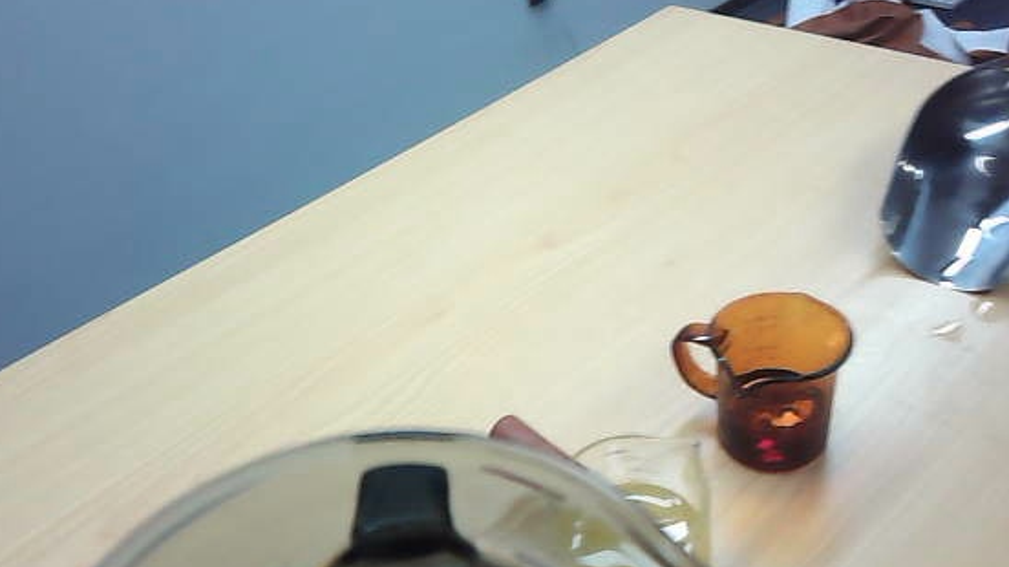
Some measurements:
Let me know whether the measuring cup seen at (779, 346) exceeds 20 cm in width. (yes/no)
No
